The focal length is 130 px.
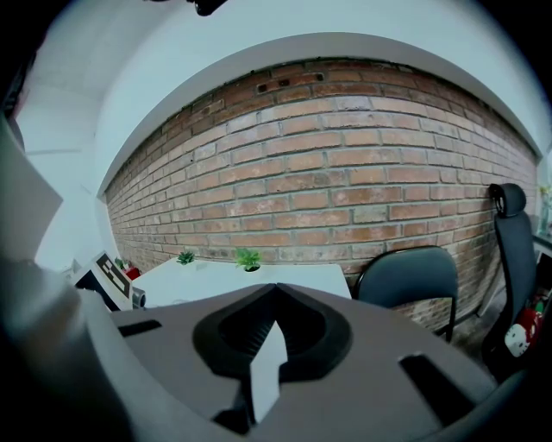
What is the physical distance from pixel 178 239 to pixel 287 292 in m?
0.688

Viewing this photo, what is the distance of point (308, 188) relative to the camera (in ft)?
1.214

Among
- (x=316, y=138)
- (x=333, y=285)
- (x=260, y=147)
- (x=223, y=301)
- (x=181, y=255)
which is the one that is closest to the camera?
(x=223, y=301)

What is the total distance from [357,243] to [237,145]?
0.500 meters

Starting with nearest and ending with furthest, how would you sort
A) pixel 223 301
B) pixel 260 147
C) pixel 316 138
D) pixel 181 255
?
1. pixel 223 301
2. pixel 316 138
3. pixel 260 147
4. pixel 181 255

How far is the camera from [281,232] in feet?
1.368

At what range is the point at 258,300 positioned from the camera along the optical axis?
0.081 metres

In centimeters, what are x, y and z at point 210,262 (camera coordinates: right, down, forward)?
(-28.8, 18.8, 51.4)

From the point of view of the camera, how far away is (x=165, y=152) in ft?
1.567

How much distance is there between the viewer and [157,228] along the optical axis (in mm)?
597

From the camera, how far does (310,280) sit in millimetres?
335

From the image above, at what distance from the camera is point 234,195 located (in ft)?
1.423

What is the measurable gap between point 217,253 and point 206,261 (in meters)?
0.087

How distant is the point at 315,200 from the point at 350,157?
16.3 centimetres

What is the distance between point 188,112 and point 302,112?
1.601ft

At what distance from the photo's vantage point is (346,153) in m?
0.322

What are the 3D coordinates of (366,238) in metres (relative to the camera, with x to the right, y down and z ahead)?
(0.277, 0.062, 0.354)

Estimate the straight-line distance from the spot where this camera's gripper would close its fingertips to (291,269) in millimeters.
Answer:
323

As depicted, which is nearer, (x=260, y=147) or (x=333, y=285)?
(x=333, y=285)

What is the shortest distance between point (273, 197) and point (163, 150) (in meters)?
0.618

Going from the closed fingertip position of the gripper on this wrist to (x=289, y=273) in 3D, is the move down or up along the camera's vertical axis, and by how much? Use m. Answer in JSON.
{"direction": "down", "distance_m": 0.117}

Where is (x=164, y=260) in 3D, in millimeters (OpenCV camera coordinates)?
(-699, 260, 642)

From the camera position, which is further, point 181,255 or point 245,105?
point 181,255

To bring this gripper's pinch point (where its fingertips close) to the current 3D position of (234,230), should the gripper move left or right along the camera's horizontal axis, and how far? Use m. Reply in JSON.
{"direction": "left", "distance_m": 0.148}

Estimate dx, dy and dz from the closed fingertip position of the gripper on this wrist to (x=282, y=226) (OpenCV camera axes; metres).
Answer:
(0.026, -0.028, 0.306)

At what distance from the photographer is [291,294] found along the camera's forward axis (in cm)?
8.6

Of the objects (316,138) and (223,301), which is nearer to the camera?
(223,301)
